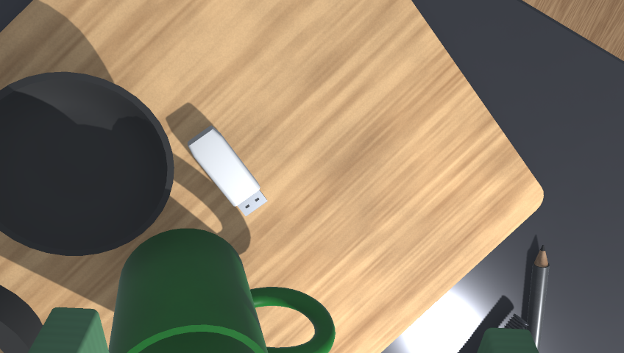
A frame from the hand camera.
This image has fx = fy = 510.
[INFO] the plug @ x=227, y=170 distance from lens: 10.0 inches
[INFO] the mug @ x=201, y=299 distance from lens: 8.1 inches
[INFO] point x=370, y=232 distance from lens: 11.8 inches
[INFO] the bowl @ x=79, y=164 distance from lens: 9.4 inches
[INFO] point x=216, y=145 distance from lens: 9.7 inches
[INFO] point x=65, y=199 distance from lens: 9.6 inches
[INFO] point x=190, y=205 depth from viewpoint: 10.4 inches
